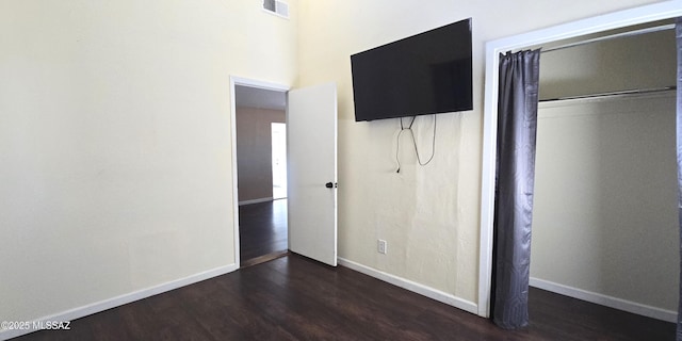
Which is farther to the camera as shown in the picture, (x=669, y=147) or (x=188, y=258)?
(x=188, y=258)

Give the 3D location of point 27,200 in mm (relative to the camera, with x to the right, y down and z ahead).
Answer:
(-2186, 212, 2115)

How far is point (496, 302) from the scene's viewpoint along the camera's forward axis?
87.2 inches

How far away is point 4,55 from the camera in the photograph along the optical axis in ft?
6.54

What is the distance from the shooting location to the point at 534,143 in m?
2.06

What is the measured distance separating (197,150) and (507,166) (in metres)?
2.64

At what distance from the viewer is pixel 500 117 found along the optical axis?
216 centimetres

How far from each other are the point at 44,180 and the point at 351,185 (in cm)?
248

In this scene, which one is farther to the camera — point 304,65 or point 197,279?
point 304,65

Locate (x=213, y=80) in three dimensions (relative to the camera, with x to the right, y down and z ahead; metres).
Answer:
(-1.24, -0.87, 2.95)

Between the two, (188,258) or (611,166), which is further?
(188,258)

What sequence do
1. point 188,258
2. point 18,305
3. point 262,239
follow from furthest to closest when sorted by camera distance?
point 262,239 → point 188,258 → point 18,305

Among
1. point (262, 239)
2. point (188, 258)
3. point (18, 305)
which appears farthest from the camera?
point (262, 239)

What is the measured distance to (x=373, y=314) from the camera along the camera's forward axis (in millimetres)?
2352

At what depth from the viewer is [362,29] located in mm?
3000

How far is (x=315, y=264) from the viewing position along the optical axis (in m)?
3.36

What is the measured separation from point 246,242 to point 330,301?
194 centimetres

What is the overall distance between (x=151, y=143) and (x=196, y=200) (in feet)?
2.14

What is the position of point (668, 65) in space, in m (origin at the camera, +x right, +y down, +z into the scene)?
(2.30, -0.74, 2.13)

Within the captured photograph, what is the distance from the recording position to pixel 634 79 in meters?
2.24

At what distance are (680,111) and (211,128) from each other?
3.34 m

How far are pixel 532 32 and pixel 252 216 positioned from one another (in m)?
4.94

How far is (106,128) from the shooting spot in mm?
2391
